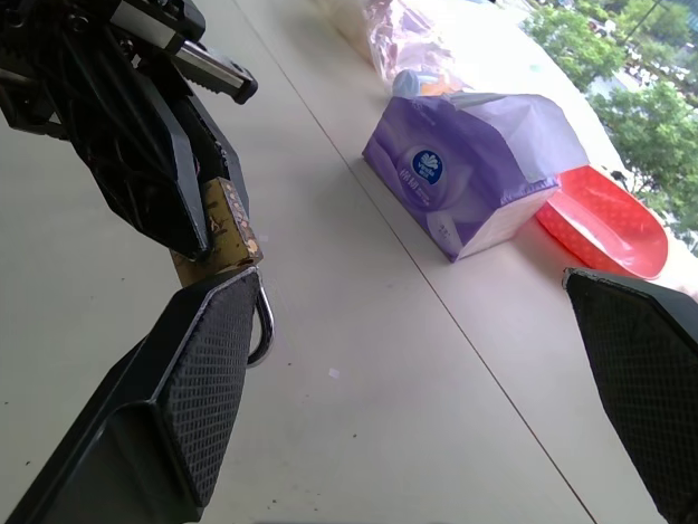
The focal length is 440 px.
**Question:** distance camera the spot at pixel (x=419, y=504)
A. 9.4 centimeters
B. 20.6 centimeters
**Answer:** B

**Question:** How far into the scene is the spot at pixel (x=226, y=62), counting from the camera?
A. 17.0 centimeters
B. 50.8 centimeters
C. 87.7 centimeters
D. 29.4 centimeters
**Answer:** A

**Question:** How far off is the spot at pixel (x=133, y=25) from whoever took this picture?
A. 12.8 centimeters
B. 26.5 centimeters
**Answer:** A

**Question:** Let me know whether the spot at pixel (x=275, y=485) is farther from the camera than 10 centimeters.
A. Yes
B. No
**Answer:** A

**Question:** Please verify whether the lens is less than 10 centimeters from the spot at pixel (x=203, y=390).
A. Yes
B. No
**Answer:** A

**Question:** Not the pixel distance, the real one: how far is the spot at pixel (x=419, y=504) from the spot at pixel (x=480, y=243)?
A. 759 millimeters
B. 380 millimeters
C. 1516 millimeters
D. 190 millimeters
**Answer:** D

